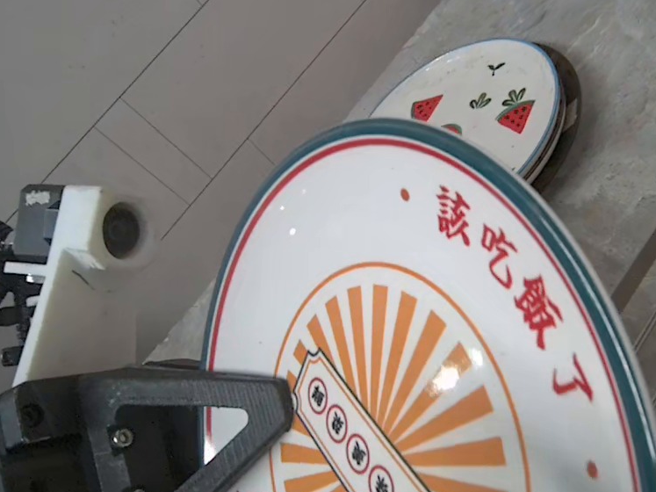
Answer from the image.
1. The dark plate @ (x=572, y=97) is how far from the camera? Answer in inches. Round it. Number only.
17
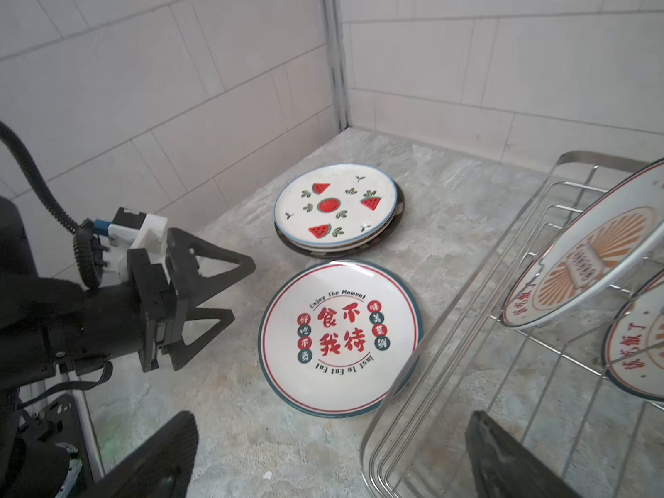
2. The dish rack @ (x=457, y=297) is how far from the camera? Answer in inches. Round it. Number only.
14
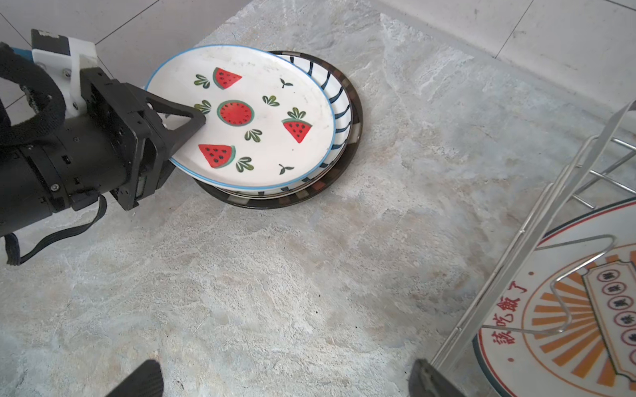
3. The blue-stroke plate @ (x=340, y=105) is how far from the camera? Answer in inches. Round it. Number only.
13
